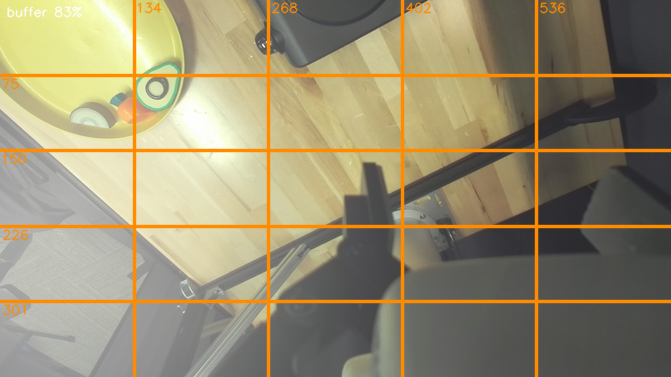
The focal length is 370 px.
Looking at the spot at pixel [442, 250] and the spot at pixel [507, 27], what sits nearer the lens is the spot at pixel [507, 27].
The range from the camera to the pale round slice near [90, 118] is 50.0 centimeters.
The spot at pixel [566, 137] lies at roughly 57.7 centimeters from the camera.
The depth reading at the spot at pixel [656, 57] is 48.9 centimeters.
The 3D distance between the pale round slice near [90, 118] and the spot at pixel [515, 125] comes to 60.7 centimeters.
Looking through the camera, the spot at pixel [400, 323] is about 6.8 centimeters away.
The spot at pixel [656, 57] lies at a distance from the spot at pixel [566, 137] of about 14.4 centimeters.
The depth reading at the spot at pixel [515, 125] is 56.3 centimeters.
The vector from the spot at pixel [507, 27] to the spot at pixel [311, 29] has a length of 26.6 centimeters.
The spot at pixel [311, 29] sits 41.8 centimeters from the camera.
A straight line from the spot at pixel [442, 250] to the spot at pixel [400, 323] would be 62.1 centimeters long.
